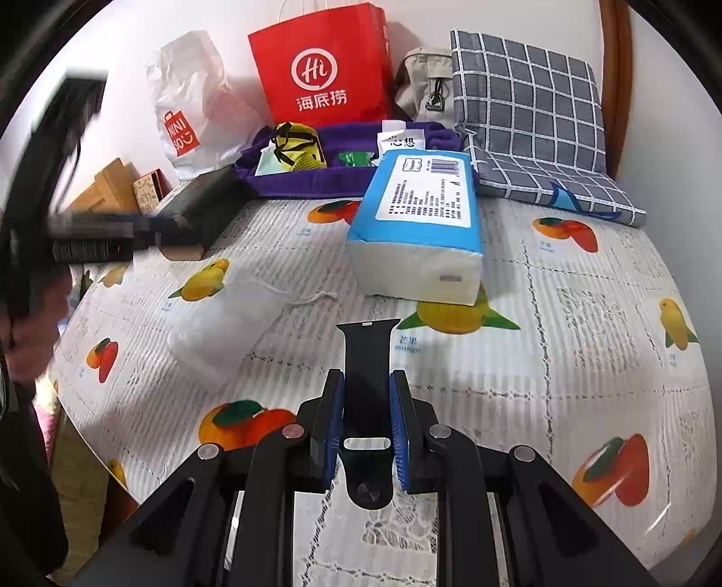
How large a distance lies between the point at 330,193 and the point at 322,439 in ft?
0.977

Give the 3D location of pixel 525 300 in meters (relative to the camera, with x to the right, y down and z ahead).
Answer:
(0.124, -0.006, 0.193)

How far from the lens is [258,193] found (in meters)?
0.334

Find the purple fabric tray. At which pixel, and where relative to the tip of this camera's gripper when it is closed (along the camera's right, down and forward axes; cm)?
(293, 185), offset (-9.3, -18.8, 18.6)

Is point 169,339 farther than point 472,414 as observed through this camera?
Yes

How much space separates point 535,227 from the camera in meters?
0.243

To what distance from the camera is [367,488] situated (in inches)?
3.73

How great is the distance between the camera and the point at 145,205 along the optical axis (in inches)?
28.35

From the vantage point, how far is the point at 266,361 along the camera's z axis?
19.0cm

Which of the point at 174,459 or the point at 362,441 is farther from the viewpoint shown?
the point at 174,459

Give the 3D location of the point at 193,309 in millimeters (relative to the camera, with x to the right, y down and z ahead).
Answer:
(-169, 2, 235)

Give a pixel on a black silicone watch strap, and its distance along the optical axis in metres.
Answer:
(366,361), 0.129 metres

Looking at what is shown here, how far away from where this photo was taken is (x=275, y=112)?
0.424 m

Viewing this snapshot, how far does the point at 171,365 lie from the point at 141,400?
0.159 feet

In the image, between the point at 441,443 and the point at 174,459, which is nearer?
the point at 441,443

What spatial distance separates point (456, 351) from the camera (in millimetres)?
176

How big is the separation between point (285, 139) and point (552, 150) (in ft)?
1.328

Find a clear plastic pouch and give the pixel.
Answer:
(225,321)

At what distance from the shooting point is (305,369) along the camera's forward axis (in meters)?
0.183

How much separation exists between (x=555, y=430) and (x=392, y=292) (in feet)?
0.494

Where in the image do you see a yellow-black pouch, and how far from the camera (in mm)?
(297,145), 353 mm
